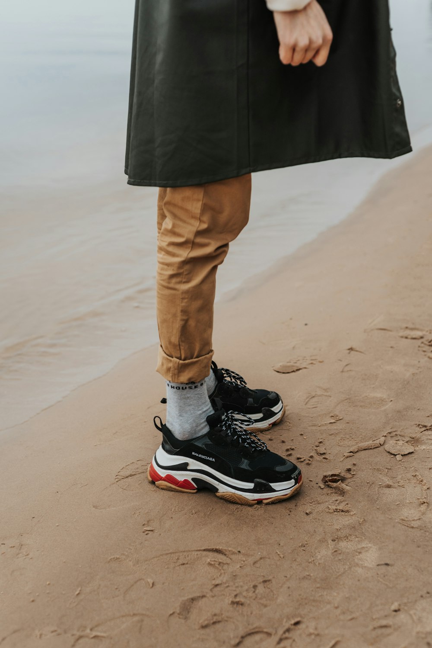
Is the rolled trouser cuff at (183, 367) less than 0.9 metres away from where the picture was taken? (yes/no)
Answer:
no
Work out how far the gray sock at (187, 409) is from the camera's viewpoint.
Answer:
about 194.3 centimetres
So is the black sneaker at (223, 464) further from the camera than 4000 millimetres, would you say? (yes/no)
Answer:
no
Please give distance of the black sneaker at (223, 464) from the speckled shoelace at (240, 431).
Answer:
about 8.6 centimetres
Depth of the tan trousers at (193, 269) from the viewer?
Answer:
about 181.6 centimetres
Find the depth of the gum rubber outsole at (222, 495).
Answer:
about 192.6 centimetres
